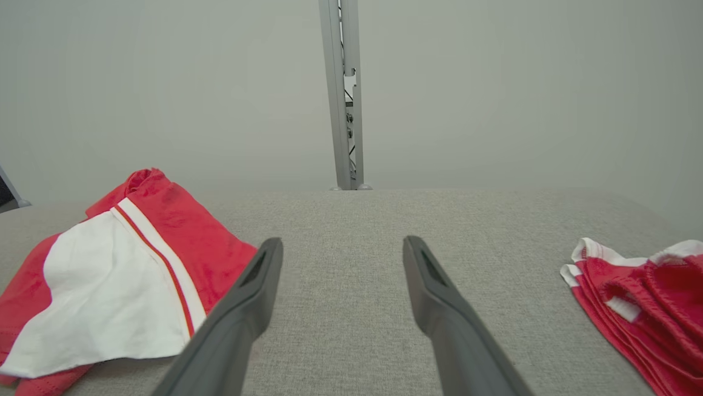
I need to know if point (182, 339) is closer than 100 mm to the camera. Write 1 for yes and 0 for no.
0
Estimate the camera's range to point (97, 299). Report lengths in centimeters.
18.8
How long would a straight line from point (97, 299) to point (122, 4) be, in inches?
26.6
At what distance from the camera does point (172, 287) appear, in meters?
0.212
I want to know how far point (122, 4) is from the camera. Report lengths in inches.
23.3
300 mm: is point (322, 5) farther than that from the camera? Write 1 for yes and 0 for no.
1
